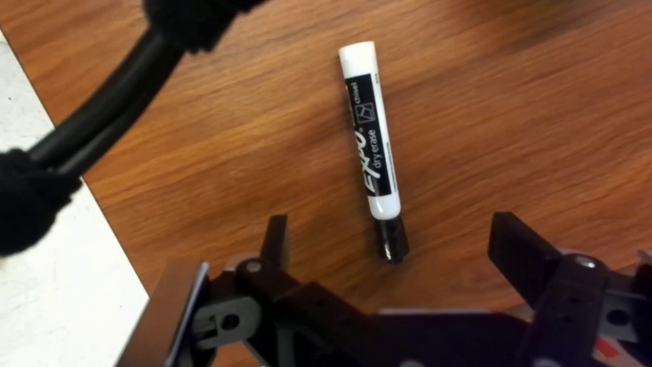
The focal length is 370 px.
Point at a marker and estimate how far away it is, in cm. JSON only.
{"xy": [373, 142], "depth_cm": 19.2}
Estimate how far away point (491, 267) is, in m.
0.219
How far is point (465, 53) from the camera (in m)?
0.193
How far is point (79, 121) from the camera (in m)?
0.088
